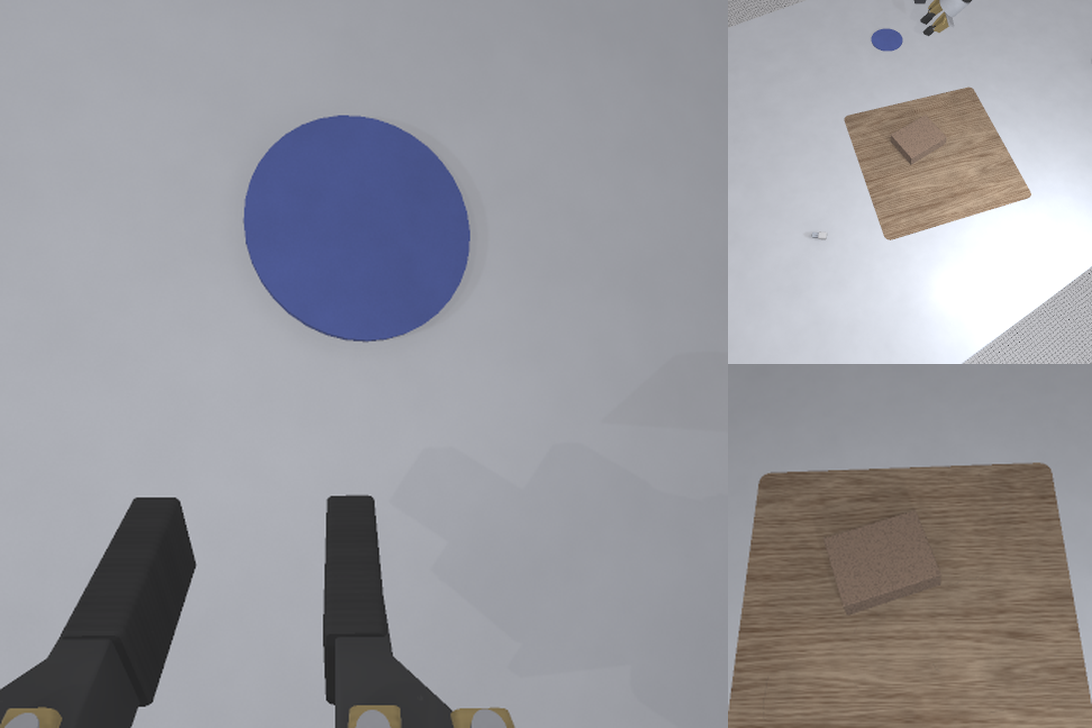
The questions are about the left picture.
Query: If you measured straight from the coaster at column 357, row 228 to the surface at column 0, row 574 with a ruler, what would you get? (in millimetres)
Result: 182 mm.
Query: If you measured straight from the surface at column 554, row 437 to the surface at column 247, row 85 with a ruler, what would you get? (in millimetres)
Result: 204 mm.
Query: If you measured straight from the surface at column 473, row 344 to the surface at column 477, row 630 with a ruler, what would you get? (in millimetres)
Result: 120 mm.
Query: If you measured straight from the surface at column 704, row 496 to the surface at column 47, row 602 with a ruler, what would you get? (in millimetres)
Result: 284 mm.
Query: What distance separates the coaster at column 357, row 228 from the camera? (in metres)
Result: 0.186 m.
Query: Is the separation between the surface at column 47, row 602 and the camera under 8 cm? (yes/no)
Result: No.
